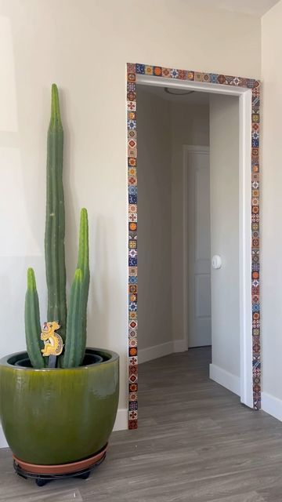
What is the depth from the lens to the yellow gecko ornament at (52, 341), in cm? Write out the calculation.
Edge pixels: (51, 321), (53, 356)
Real size across the line of sight ≈ 16.5 cm
Size in pixels = sqrt((53 - 51)^2 + (356 - 321)^2) = 35 px
Focal length ≈ 450 px
Distance = focal length * real size / size in pixels = 450 * 16.5 / 35 = 212.1 cm
